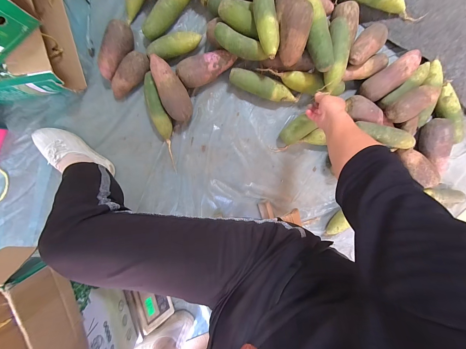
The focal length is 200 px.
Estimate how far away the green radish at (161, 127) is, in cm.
60.5
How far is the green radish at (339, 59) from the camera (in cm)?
53.9
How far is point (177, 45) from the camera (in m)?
0.56
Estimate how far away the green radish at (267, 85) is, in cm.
60.4
